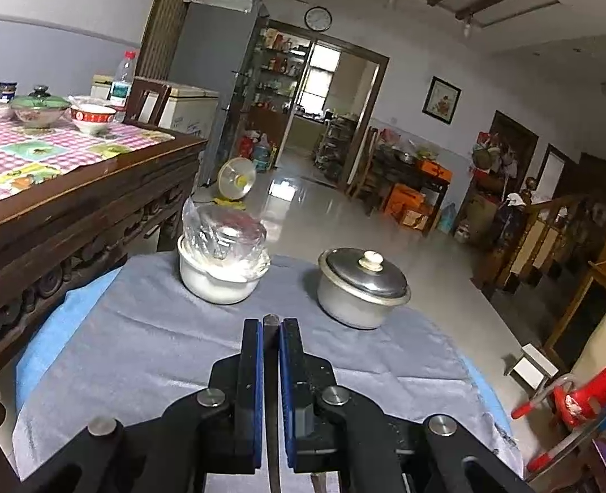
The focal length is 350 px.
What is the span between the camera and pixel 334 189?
4744mm

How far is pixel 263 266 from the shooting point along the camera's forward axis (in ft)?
2.149

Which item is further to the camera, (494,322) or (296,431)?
(494,322)

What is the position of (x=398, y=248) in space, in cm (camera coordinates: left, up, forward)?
(-94.2, -2.2, 335.5)

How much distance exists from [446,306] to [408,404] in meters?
2.150

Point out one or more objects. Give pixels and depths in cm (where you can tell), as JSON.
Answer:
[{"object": "grey-clothed tabletop", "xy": [153, 349], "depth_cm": 47.2}, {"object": "dark slim utensil", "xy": [275, 485]}, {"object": "lidded metal pot", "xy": [360, 290], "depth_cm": 68.3}, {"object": "plastic-covered white bowl", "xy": [222, 267], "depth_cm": 59.3}]

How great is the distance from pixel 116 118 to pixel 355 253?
31.05 inches

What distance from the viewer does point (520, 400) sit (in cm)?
163.7

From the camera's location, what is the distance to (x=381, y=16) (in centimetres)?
391.8

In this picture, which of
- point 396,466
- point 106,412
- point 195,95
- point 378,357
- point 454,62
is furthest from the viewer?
point 454,62

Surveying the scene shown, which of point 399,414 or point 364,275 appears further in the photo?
point 364,275

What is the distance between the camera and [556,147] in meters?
4.480

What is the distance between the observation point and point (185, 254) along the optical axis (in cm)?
60.3

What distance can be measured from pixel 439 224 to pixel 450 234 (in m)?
0.220

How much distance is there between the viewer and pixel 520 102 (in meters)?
4.253

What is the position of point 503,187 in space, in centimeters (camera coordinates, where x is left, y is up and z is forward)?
(-315.8, 88.2, 474.1)

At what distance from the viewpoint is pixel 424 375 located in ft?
2.118

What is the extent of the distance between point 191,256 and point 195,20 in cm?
282.1
